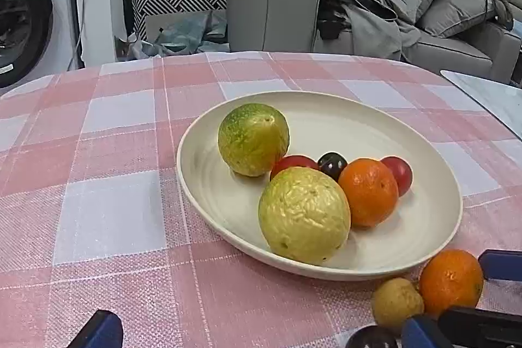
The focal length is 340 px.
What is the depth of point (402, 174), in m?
0.213
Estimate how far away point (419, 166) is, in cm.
24.7
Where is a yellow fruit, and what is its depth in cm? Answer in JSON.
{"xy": [304, 216], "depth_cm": 15.2}
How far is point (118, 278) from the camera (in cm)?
17.0
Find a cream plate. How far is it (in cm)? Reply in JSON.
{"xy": [404, 132], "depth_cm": 26.3}
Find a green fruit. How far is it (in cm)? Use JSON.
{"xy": [253, 139], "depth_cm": 19.9}
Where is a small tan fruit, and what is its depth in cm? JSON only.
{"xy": [397, 303], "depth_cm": 14.6}
